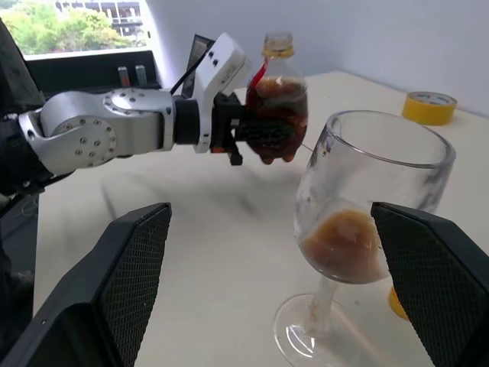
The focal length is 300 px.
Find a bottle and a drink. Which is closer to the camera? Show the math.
Bottle: at (277, 89), depth: about 30.5 cm
Drink: at (341, 248), depth: about 15.9 cm
Compare the depths: 15.9 < 30.5
Closer: drink
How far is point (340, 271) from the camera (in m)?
0.166
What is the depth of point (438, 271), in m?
0.070
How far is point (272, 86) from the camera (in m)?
0.304
